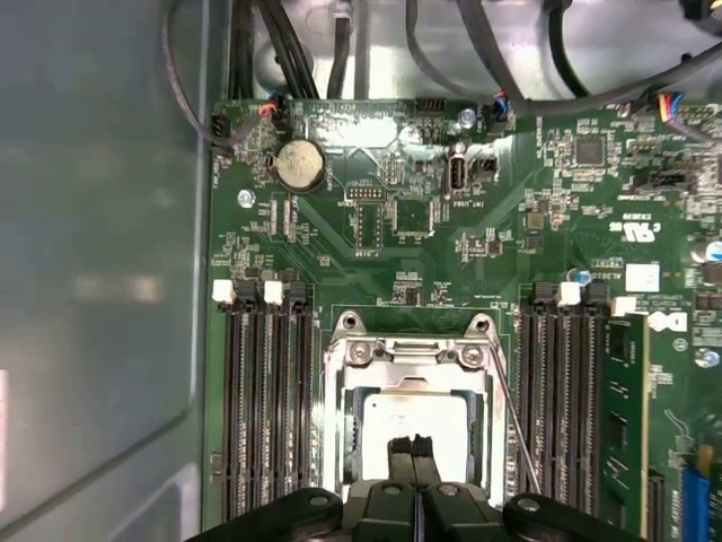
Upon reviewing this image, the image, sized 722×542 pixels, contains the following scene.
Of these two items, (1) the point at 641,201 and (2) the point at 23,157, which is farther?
(1) the point at 641,201

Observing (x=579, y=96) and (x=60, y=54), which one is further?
(x=579, y=96)

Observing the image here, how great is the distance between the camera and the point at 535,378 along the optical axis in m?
0.18

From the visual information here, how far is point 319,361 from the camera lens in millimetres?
191

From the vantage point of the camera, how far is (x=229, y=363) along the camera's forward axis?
0.19 meters

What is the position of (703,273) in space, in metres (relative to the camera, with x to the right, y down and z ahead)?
(0.143, -0.002, 0.184)

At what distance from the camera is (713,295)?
18.3 centimetres

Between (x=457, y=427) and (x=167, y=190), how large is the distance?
14.5cm

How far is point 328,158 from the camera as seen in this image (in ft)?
0.64

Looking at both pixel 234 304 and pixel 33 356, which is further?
pixel 234 304

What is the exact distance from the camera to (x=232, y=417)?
0.19 meters

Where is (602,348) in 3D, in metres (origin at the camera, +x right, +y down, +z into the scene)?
(0.099, 0.028, 0.180)

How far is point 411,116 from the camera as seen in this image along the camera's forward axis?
0.630ft

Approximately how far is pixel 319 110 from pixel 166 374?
125 mm

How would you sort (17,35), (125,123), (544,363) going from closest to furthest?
1. (17,35)
2. (125,123)
3. (544,363)

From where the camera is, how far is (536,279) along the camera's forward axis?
0.616ft

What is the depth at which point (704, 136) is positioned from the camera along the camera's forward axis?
7.28 inches

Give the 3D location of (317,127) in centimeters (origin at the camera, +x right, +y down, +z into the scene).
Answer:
(-1.8, -6.6, 19.4)

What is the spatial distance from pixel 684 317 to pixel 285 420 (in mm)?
172

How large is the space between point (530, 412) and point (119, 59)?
19.4 cm

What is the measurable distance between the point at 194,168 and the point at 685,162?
20.6 cm

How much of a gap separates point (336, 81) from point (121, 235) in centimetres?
12.3

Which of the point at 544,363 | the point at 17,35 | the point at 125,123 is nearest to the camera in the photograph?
the point at 17,35
